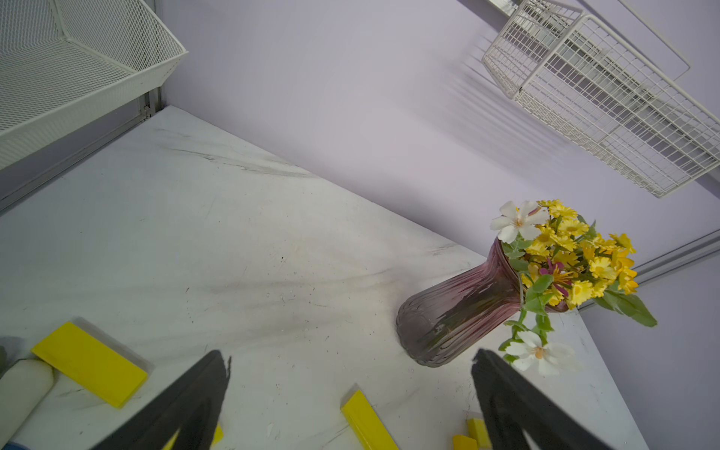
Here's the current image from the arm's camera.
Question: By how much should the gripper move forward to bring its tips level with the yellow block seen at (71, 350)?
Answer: ~99 mm

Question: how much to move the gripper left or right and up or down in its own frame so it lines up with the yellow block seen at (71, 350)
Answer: left by 267 mm / down by 121 mm

